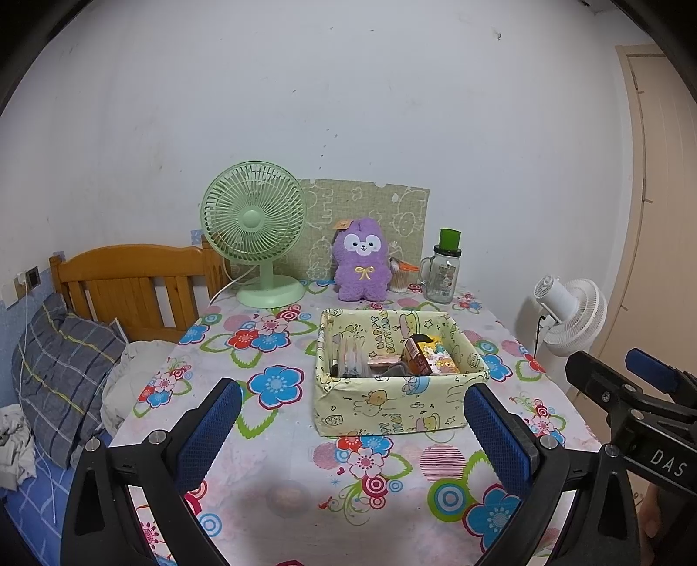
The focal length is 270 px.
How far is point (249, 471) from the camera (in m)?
0.24
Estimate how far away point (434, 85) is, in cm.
53.7
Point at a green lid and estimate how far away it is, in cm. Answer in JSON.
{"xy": [449, 239], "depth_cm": 60.6}
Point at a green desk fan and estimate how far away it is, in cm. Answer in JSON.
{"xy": [255, 231], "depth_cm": 47.5}
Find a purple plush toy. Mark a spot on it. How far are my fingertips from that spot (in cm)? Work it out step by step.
Where the fingertips would meet: pixel (350, 374), depth ≈ 13.1 cm
Purple plush toy: pixel (360, 260), depth ≈ 63.3 cm
Forward = object depth − fingertip depth = 63.3 − 13.1 = 50.2 cm
Right of the fingertips ≈ 2.4 cm
Down from the fingertips ≈ -13.9 cm
Total distance = √(forward² + right² + down²) = √(50.2² + 2.4² + (-13.9)²) = 52.1 cm
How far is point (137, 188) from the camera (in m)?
0.58
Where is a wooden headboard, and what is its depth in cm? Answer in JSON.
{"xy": [131, 279], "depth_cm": 67.6}
